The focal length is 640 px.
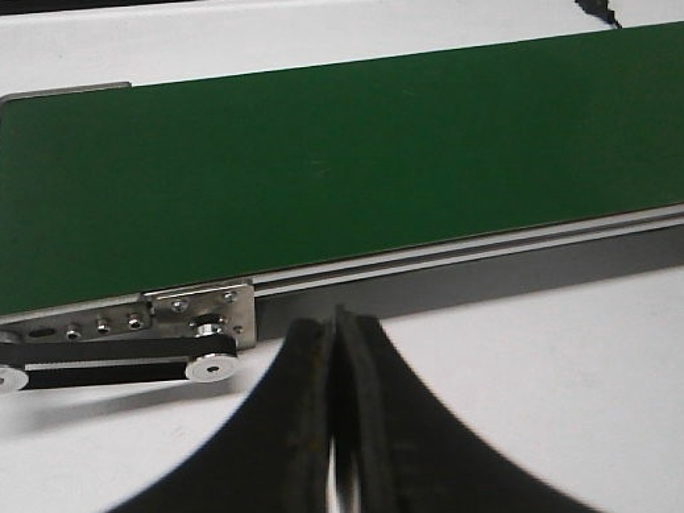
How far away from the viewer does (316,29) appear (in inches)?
21.28

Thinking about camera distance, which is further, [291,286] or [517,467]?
[291,286]

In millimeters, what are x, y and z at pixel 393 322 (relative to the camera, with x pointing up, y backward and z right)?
(-39, -391, 31)

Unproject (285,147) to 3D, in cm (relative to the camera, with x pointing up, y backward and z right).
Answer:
(6.4, -37.2, -3.3)

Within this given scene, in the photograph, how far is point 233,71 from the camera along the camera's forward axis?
0.51 m

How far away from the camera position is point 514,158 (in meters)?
0.37

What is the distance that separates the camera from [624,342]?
0.39 m

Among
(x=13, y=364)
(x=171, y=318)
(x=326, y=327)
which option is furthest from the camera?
(x=171, y=318)

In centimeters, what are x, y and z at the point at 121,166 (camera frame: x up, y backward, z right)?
(5.0, -35.7, -12.3)

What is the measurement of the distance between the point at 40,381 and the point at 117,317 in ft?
0.15

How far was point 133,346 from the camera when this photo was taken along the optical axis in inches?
12.29

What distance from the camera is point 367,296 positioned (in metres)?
0.40

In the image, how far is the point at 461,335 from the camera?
387mm

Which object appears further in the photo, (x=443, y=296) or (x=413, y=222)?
(x=443, y=296)

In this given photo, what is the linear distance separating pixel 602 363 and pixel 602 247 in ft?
0.27

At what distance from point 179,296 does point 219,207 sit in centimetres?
5.5

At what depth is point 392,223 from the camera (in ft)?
1.13

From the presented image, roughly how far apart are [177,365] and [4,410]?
10.1 cm

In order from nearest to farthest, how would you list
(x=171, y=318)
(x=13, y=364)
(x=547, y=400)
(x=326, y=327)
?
(x=326, y=327), (x=13, y=364), (x=171, y=318), (x=547, y=400)

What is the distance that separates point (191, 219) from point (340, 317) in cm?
23.2

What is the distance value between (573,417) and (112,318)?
0.814 feet

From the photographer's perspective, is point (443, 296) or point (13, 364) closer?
point (13, 364)

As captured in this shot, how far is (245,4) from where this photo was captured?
556mm
